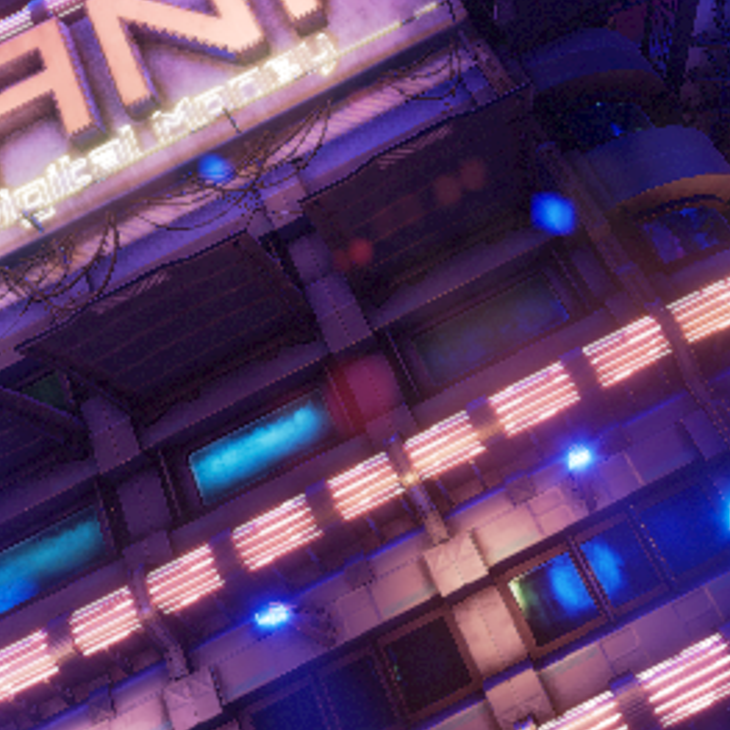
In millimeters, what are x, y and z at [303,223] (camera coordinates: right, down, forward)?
(-1285, -3080, 18472)

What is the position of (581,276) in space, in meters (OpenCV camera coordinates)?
(4.23, -1.85, 17.35)

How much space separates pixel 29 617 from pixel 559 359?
1077 cm

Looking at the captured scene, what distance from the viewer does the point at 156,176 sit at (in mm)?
18287

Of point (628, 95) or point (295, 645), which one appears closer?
point (295, 645)

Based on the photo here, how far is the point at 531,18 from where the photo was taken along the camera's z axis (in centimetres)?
1700

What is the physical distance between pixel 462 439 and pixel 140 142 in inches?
362

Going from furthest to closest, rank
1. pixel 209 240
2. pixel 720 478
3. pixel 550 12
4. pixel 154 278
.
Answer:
1. pixel 209 240
2. pixel 550 12
3. pixel 720 478
4. pixel 154 278

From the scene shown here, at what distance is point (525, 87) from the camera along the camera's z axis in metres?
13.4

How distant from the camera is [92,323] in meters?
14.4

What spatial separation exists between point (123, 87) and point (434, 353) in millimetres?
8602

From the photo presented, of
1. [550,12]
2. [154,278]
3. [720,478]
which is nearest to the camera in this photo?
[154,278]

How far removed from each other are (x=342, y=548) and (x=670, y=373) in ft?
21.6

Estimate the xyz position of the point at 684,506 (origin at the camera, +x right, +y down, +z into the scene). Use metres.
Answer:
(5.56, 2.28, 16.30)

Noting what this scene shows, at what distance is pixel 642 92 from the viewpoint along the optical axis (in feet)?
64.6

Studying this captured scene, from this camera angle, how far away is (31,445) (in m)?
17.6

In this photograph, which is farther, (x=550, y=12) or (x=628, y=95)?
(x=628, y=95)

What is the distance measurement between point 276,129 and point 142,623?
9745 mm

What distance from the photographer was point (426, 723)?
52.4 ft

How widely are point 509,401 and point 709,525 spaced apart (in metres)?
4.03

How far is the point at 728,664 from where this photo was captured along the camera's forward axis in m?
14.2

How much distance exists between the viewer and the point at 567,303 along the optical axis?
17.4 metres

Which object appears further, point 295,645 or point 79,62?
point 79,62
